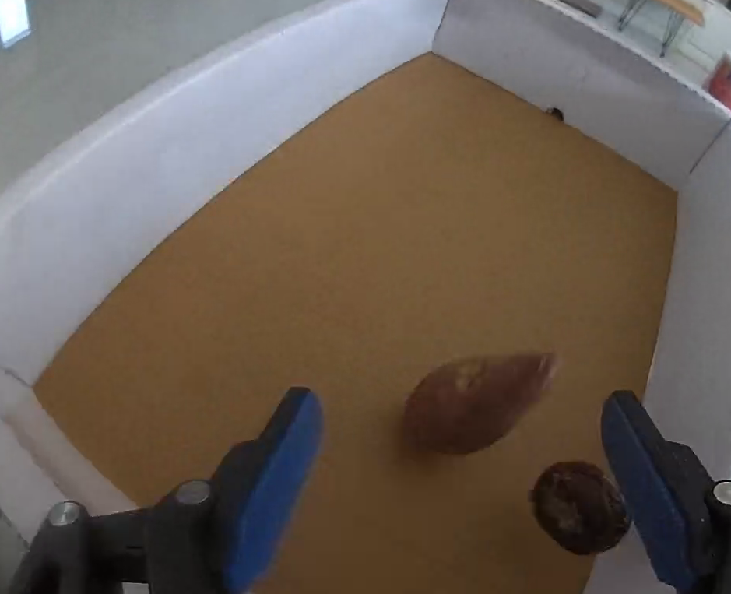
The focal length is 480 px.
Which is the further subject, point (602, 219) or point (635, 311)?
point (602, 219)

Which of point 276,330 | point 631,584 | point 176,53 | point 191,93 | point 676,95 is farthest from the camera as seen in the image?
point 176,53

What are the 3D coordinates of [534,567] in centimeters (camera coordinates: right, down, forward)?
(7.2, 12.7, 18.8)

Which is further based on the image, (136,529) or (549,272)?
(549,272)

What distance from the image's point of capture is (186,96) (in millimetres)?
205

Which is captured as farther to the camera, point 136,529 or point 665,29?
point 665,29

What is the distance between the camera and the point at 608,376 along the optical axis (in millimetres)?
250

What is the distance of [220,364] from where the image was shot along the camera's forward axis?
22.7cm

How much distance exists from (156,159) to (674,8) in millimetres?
2621

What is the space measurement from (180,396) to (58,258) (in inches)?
3.39

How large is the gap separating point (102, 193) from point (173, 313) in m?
0.072

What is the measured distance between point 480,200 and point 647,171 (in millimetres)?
191

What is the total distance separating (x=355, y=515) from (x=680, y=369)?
182 mm

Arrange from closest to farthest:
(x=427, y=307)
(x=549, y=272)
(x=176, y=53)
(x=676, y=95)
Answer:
1. (x=427, y=307)
2. (x=549, y=272)
3. (x=676, y=95)
4. (x=176, y=53)

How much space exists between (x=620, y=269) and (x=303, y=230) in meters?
0.213

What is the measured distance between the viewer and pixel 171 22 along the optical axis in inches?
54.04

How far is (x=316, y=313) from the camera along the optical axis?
0.250m

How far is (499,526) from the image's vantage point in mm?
199

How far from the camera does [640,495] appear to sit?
0.080 meters

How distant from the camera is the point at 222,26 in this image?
138.7cm

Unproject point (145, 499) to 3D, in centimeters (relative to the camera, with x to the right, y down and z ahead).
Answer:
(-10.1, 8.8, 18.4)

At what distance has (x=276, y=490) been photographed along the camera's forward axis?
0.100m

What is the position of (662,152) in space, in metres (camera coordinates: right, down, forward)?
(0.259, -0.128, 0.353)
